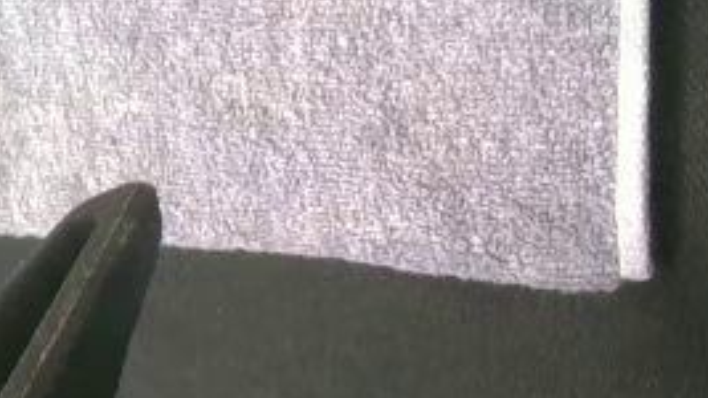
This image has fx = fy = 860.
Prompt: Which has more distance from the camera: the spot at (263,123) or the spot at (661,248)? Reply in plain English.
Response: The spot at (263,123) is farther.

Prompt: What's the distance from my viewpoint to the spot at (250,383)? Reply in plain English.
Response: About 10 inches from the camera.

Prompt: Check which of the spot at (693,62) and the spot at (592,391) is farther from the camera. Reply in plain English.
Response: That's the spot at (592,391).

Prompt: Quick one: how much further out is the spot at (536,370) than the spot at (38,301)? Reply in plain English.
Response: Roughly 4 inches.

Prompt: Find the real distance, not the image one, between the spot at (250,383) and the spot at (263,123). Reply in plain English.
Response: About 3 inches, straight-line.

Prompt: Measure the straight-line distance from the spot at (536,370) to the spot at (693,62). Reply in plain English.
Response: Somewhere around 3 inches.

